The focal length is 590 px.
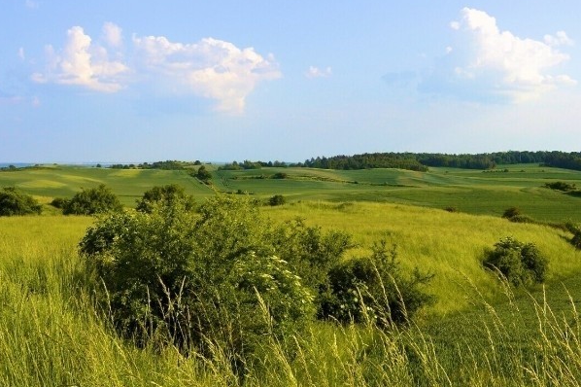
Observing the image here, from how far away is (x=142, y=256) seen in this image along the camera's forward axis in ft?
34.6

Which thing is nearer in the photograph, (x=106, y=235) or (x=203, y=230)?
(x=203, y=230)

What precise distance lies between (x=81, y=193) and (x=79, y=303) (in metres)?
56.8

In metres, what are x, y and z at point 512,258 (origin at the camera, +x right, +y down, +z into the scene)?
(10.90, 3.18, 28.40)

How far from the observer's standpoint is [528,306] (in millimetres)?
20724

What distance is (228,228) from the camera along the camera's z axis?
11058mm

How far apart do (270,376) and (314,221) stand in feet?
125

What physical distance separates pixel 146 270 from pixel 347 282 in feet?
31.3

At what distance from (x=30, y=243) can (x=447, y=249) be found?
2014 centimetres

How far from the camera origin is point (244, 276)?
10.6 metres

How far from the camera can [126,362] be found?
5465 millimetres

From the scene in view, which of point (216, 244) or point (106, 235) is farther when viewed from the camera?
point (106, 235)

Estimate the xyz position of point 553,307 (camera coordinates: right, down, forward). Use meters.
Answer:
(9.23, 4.01, 20.29)

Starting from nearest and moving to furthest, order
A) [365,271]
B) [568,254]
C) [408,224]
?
[365,271]
[568,254]
[408,224]

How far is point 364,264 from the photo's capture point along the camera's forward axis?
19.1 m

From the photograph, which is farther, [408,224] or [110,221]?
[408,224]

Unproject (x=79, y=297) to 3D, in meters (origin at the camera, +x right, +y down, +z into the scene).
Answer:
(-3.48, 1.71, 9.80)

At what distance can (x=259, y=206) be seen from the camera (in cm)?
1323

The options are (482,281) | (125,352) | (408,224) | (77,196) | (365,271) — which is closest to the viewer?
(125,352)

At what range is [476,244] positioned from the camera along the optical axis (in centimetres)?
3167

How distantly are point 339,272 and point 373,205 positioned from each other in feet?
157

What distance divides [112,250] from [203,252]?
106 inches

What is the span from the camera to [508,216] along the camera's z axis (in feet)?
221
